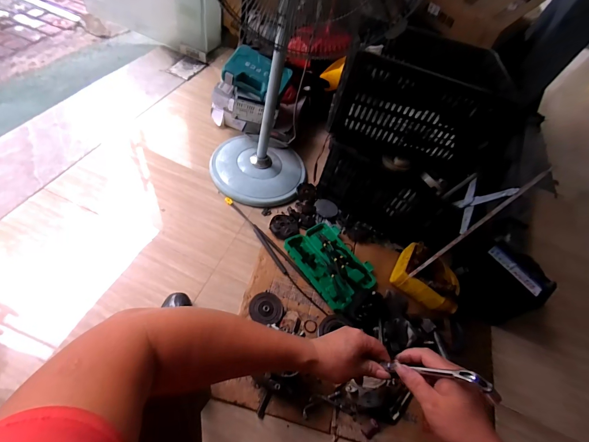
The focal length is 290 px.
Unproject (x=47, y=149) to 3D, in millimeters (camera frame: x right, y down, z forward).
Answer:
(-980, -283, 1134)

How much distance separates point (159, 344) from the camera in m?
0.282

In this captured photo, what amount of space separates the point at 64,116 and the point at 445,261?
1.634m

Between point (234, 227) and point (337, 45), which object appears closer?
point (234, 227)

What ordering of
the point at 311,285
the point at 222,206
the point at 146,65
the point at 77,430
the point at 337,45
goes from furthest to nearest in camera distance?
the point at 146,65 > the point at 337,45 > the point at 222,206 > the point at 311,285 > the point at 77,430

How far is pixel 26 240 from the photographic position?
2.992 ft

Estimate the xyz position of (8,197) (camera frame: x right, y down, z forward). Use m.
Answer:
(-0.987, -0.079, 0.975)

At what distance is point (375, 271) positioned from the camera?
1056 mm

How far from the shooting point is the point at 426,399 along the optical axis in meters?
0.358

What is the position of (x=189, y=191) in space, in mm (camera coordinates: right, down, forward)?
(-411, -115, 1133)

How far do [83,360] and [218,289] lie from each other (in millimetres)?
705

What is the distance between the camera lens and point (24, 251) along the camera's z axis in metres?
0.888

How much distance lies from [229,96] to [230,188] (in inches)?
18.17

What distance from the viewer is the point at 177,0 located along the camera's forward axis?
1.845 meters

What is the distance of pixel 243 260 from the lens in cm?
100.0

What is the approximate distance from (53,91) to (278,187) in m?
1.207

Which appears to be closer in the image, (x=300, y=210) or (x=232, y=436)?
(x=232, y=436)

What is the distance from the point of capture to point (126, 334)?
268mm

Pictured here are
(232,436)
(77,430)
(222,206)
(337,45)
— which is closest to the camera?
(77,430)

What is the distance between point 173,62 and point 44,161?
2.932 ft

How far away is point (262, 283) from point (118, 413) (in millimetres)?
749

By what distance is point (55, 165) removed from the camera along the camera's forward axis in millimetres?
1073

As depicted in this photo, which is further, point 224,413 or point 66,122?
point 66,122
